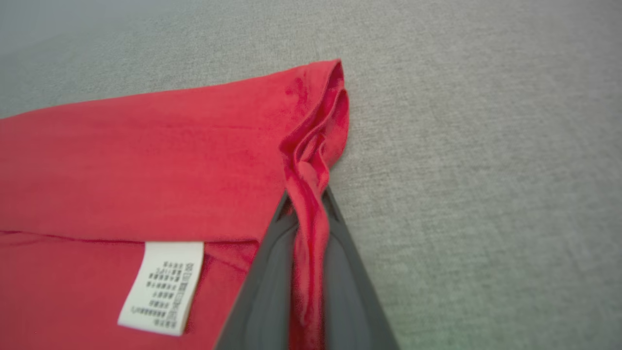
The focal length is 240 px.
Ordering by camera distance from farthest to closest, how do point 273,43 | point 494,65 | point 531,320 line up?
point 273,43, point 494,65, point 531,320

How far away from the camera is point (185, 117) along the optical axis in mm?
120

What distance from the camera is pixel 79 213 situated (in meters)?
0.10

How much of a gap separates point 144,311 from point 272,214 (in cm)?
5.3

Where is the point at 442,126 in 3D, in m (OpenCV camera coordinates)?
(0.060, -0.021, 0.108)

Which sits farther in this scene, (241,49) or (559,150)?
(241,49)

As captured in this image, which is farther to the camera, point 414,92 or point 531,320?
point 414,92

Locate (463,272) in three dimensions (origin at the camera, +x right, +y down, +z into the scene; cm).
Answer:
(5.1, 3.4, 7.9)

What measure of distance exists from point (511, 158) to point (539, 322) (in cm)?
6.0

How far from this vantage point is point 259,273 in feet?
0.21

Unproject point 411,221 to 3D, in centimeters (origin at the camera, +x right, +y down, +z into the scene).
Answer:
(3.8, 1.9, 8.9)

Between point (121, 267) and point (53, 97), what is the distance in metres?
0.18

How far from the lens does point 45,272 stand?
9.2cm

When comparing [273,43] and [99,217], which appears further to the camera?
[273,43]

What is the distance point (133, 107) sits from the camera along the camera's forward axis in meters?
0.13

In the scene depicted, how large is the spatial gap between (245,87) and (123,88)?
10.0cm

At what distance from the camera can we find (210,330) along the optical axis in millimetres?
74

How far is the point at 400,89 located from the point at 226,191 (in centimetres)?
9.9

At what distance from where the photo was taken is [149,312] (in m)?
0.08

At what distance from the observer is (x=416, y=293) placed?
0.254 ft

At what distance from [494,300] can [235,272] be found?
85 millimetres

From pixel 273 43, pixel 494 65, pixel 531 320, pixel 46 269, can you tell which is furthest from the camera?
pixel 273 43

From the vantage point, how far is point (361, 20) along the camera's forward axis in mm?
165
